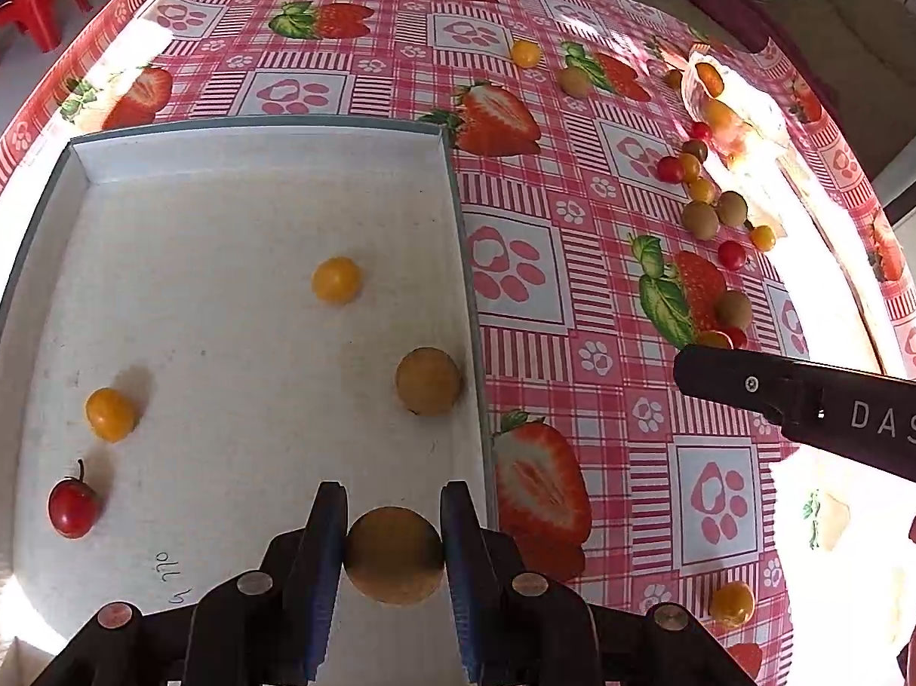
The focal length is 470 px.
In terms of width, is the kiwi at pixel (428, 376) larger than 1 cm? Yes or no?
Yes.

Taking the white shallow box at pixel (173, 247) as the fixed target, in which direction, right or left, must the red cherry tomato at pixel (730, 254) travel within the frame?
Left.

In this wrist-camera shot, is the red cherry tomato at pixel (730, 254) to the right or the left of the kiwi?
Right.

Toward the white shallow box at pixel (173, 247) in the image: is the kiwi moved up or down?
Up.

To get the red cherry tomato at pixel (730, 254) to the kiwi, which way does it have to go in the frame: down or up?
Down.

